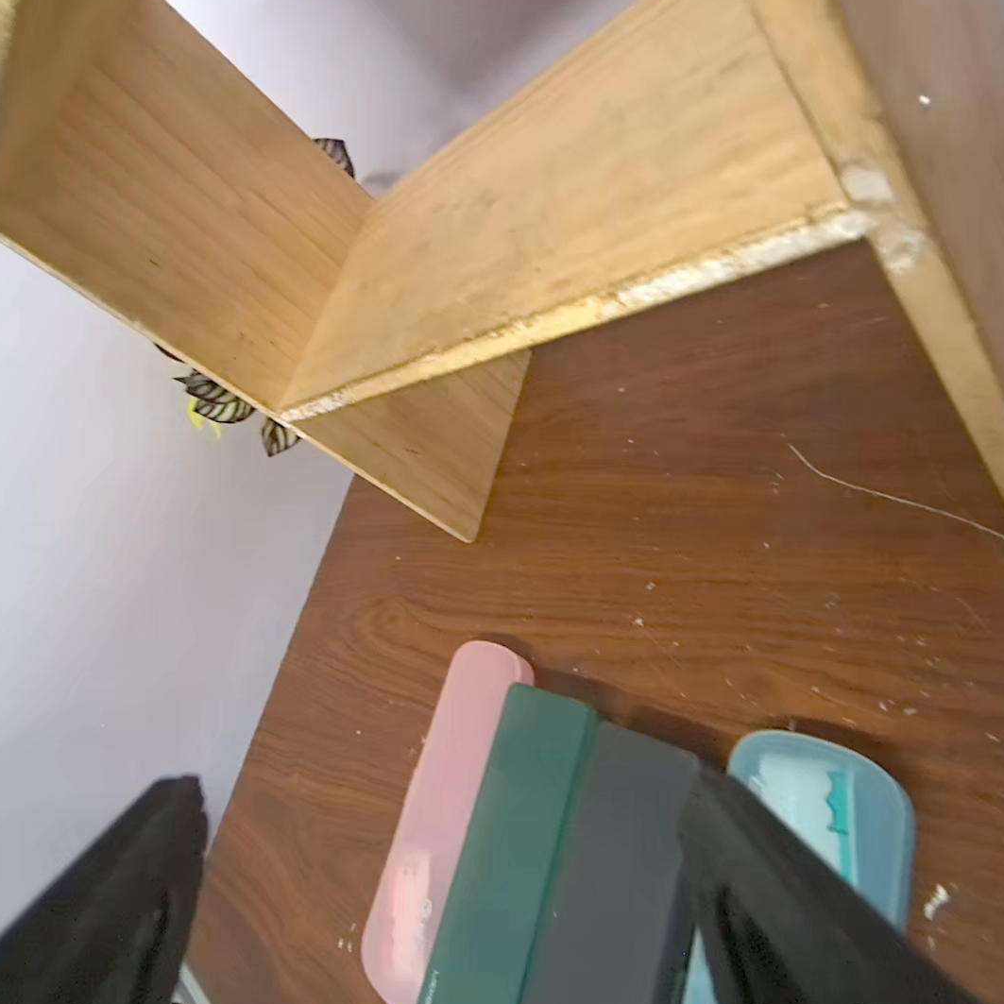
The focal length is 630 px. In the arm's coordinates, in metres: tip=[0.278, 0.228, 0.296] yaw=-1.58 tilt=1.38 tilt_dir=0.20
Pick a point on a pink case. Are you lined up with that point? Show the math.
Pink case: at (484, 669)
Where the gripper would land, going straight down: below the image
Error right in the image ~ -0.212 m
Error up in the image ~ 0.213 m
Image right, in the arm's axes = (cos(yaw), sin(yaw)) = (cos(-1.58), sin(-1.58)) = (-0.009, -1.000)
Image up, in the arm's axes = (-sin(yaw), cos(yaw)) = (1.000, -0.009)
Move = error right * image right + error up * image up = -0.212 * (-0.009, -1.000) + 0.213 * (1.000, -0.009) = (0.215, 0.210) m
New position = tip + move = (0.278, 0.228) + (0.215, 0.210) = (0.493, 0.438) m
Distance to move = sqrt(0.215**2 + 0.210**2) = 0.301 m
Lined up (within 0.02 m)? 0.301 >= 0.02, so no
